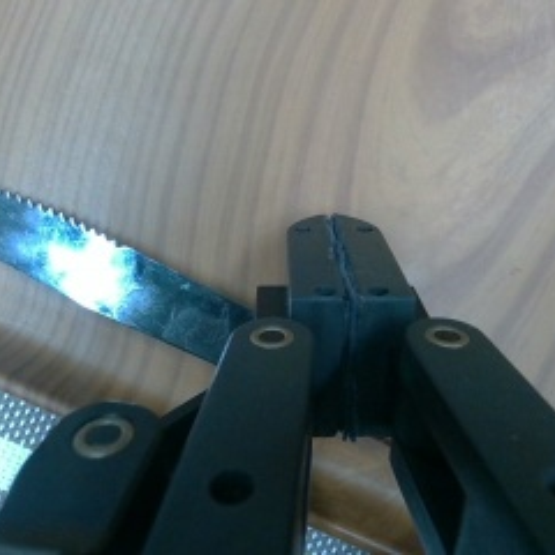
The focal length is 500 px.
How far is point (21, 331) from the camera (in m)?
0.107
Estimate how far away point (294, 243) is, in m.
0.093
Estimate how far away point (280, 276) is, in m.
0.109
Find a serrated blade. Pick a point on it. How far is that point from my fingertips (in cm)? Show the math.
Where the fingertips would meet: pixel (338, 286), depth ≈ 11.2 cm
Serrated blade: pixel (68, 262), depth ≈ 10.7 cm
Forward = object depth − fingertip depth = 10.7 − 11.2 = -0.5 cm
Right of the fingertips ≈ -5.8 cm
Down from the fingertips ≈ -0.5 cm
Total distance = √(forward² + right² + down²) = √((-0.5)² + (-5.8)² + (-0.5)²) = 5.8 cm
